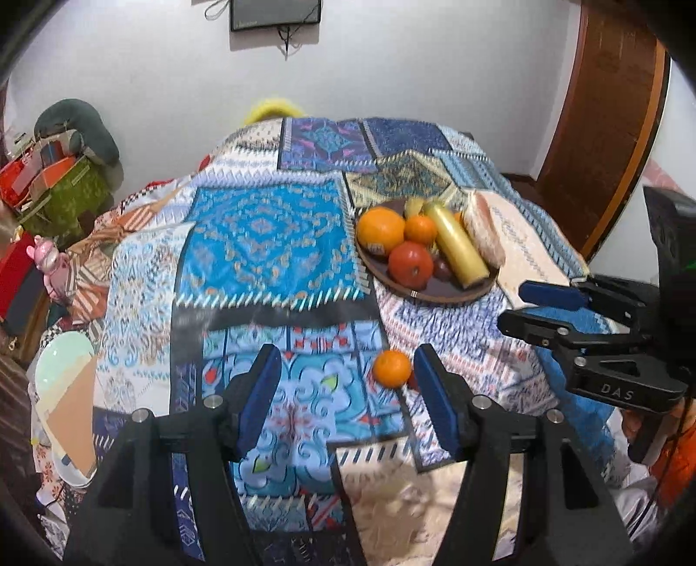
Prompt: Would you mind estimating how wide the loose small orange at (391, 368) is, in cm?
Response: 3.3

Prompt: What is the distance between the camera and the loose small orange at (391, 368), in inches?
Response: 8.3

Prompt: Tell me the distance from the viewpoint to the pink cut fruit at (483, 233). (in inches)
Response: 10.7

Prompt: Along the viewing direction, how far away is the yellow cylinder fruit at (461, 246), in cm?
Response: 28.2

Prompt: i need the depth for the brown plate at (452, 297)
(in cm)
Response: 28.3

